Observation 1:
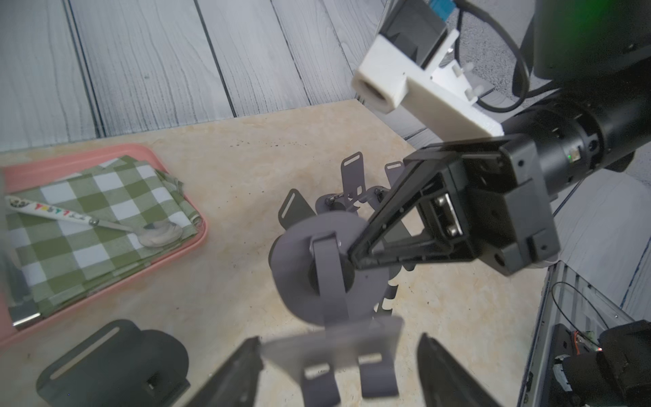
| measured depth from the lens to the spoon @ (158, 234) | 28.8 cm |
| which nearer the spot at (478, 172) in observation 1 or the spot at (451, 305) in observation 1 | the spot at (478, 172) in observation 1 |
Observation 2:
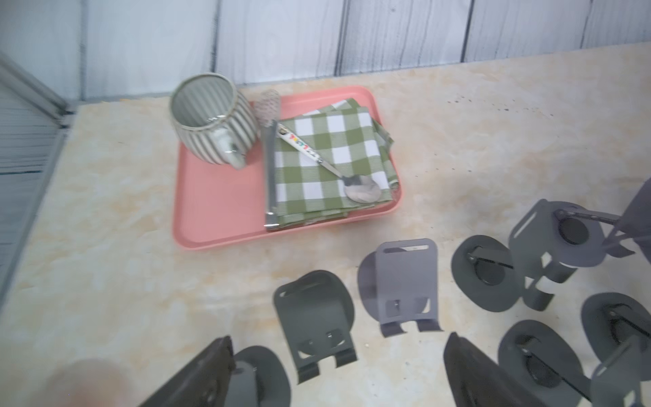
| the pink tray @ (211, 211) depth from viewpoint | 30.4 cm |
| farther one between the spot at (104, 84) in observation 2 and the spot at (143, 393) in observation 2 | the spot at (104, 84) in observation 2 |
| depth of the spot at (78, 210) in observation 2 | 30.8 cm |
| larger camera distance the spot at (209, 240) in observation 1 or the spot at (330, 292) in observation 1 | the spot at (209, 240) in observation 1 |
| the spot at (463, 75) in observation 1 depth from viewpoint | 14.2 cm |
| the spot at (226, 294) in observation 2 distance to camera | 26.7 cm |
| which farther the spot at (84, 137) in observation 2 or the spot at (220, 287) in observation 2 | the spot at (84, 137) in observation 2 |
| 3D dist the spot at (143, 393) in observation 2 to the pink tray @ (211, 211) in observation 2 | 19.2 cm |
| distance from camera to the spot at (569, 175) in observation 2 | 32.6 cm |
